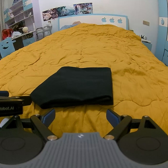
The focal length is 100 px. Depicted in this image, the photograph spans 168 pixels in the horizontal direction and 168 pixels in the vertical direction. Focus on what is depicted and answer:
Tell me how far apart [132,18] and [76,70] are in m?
1.99

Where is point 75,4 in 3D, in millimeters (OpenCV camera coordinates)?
(-165, -1725, 1543)

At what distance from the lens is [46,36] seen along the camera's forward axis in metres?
1.90

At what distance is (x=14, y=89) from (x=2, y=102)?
0.27 m

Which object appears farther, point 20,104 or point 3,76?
point 3,76

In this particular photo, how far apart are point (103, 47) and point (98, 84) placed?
0.60 m

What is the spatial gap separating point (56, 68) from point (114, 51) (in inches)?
17.44

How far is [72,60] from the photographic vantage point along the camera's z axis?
0.58 m

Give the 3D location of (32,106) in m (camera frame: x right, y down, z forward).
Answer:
(-0.153, 0.068, 0.253)

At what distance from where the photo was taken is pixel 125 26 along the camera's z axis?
1.60 metres

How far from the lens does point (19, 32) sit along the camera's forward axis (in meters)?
1.83

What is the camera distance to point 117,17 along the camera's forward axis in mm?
1541

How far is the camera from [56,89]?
0.27 metres

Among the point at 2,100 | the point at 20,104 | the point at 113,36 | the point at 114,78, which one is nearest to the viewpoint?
the point at 2,100

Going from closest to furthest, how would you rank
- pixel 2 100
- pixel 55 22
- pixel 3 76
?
pixel 2 100
pixel 3 76
pixel 55 22

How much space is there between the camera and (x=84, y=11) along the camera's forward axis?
162.9 cm

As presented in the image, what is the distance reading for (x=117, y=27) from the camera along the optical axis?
138.1 cm

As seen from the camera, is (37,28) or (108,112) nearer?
(108,112)

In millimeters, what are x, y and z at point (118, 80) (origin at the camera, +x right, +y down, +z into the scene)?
(126, -13, 335)

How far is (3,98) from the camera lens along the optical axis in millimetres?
96

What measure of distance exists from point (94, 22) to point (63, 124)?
2.06 meters

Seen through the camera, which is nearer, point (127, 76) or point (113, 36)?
point (127, 76)

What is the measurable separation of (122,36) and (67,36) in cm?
82.8
